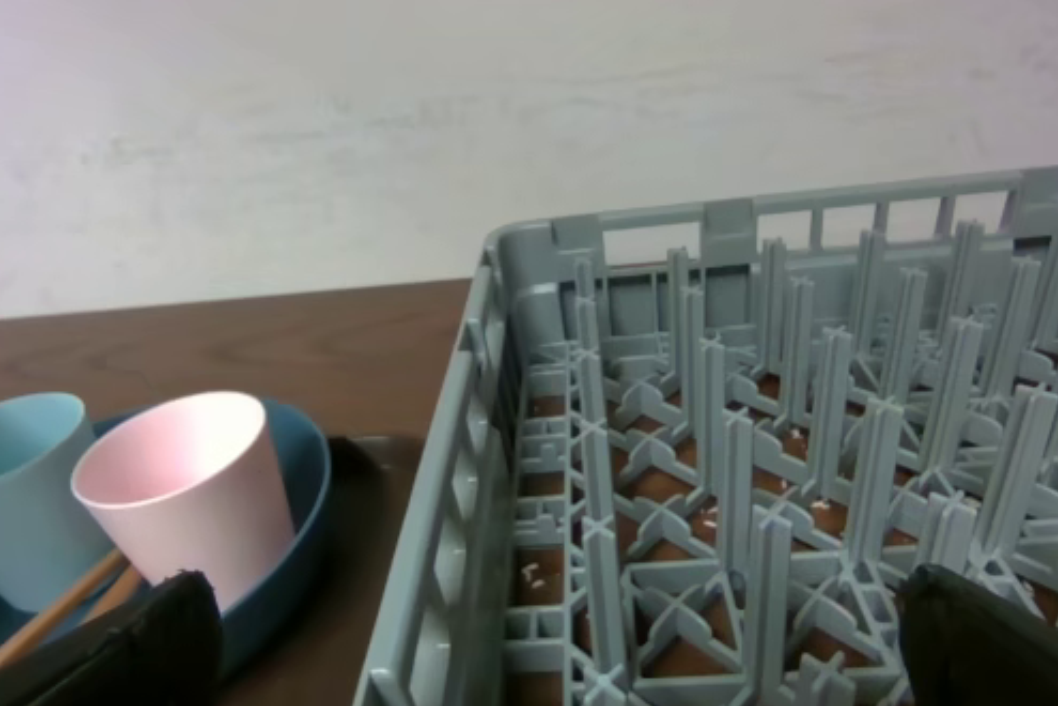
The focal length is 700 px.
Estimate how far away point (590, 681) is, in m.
0.241
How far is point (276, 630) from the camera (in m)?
0.301
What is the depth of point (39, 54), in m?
0.555
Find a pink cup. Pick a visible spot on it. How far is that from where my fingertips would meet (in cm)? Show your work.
Where the fingertips would meet: pixel (543, 630), depth ≈ 9.5 cm
Pink cup: pixel (189, 510), depth ≈ 26.0 cm
Ahead = object depth - fingertip depth = 26.0 - 9.5 = 16.5 cm
Right of the fingertips ≈ -13.4 cm
Down from the fingertips ≈ 1.6 cm
Distance = sqrt(ahead^2 + right^2 + down^2) = sqrt(16.5^2 + (-13.4)^2 + 1.6^2) = 21.3 cm
